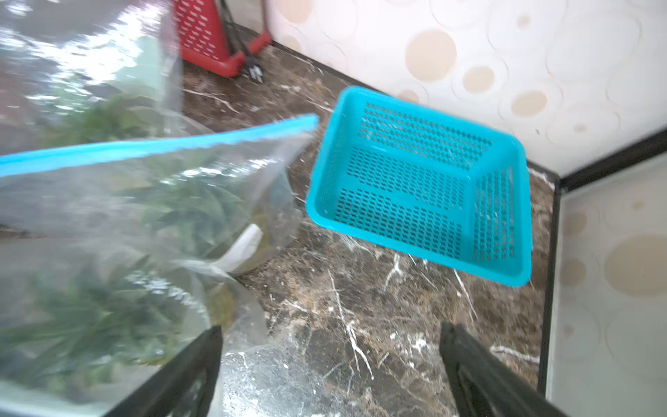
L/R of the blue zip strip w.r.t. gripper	left
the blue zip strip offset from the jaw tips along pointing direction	7.9 cm
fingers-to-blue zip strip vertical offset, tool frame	up by 4.8 cm
